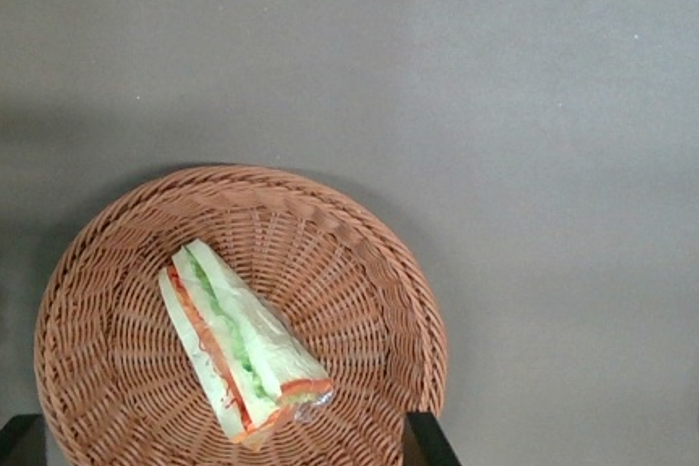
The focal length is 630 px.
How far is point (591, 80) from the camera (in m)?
0.47
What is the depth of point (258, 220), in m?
0.47
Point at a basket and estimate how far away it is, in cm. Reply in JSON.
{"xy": [133, 424], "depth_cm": 49.4}
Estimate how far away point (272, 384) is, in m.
0.38
